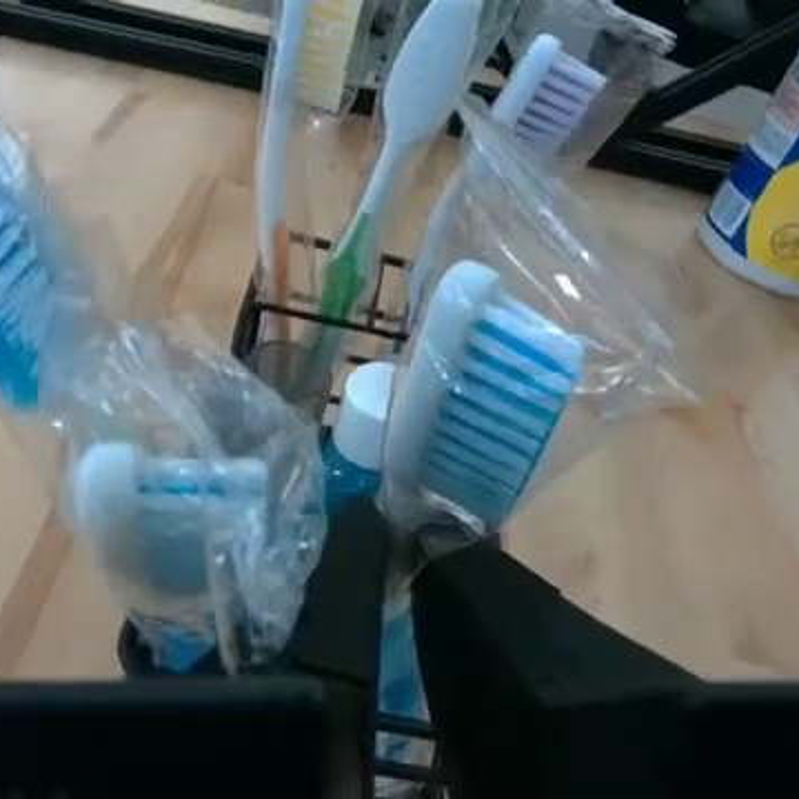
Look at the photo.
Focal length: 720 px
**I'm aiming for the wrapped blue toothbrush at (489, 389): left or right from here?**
Right.

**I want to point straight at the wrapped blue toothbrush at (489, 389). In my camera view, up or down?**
Up.

